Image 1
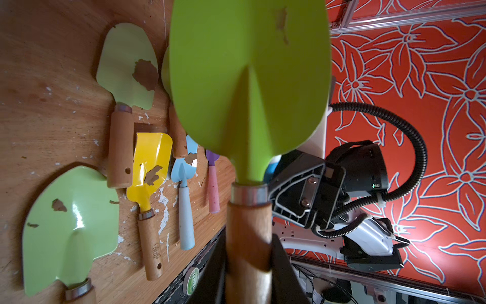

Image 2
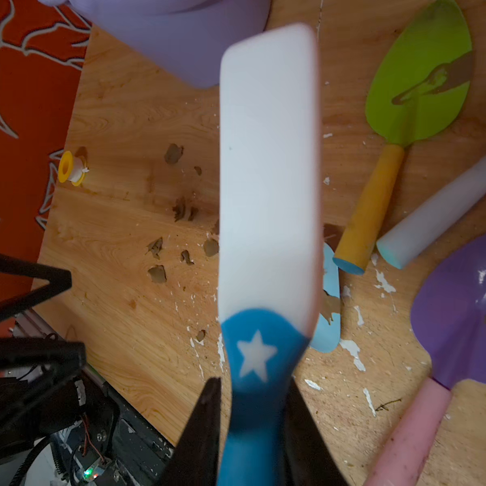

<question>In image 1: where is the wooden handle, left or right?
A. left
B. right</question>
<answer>A.</answer>
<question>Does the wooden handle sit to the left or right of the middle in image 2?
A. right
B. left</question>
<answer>A.</answer>
